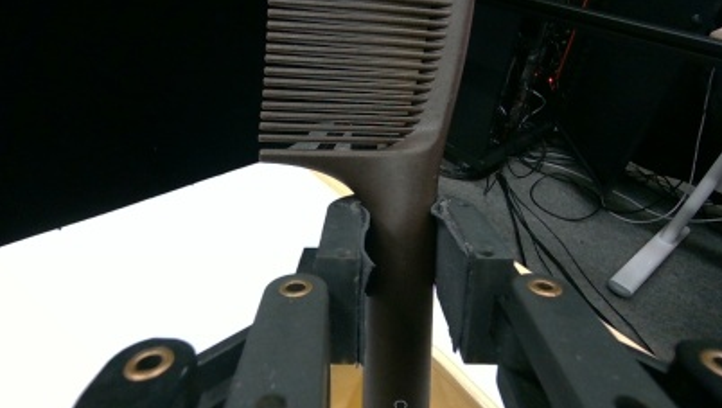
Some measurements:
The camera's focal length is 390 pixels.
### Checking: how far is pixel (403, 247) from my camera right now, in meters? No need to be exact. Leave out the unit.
0.09

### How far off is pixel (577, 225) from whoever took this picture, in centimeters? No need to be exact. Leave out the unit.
145

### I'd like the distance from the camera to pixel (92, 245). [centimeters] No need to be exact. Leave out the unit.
35

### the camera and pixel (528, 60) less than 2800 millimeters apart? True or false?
true

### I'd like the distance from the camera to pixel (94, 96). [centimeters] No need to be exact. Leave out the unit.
58

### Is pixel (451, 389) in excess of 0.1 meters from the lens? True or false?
true

